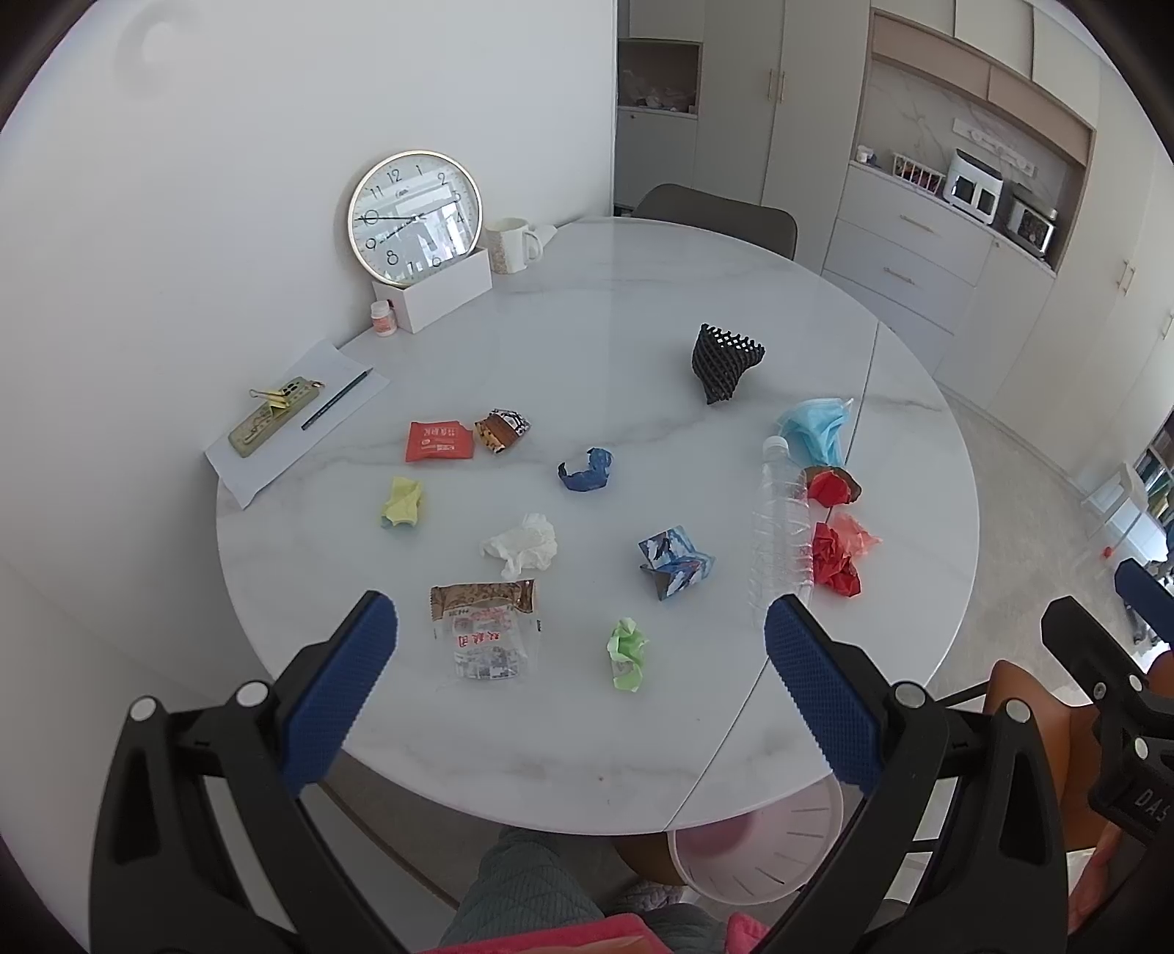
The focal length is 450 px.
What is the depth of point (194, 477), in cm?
54.6
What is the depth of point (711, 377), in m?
0.58
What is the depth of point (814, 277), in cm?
89.4
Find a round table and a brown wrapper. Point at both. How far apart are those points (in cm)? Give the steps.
Round table: pixel (734, 749), depth ≈ 32.5 cm
Brown wrapper: pixel (501, 430), depth ≈ 53.5 cm
Gap in the image plane ≈ 37.1 cm
Depth gap = 53.5 - 32.5 = 21.0 cm
Straight-line distance = √(gap in the image plane² + depth gap²) = √(37.1² + 21.0²) = 42.6 cm
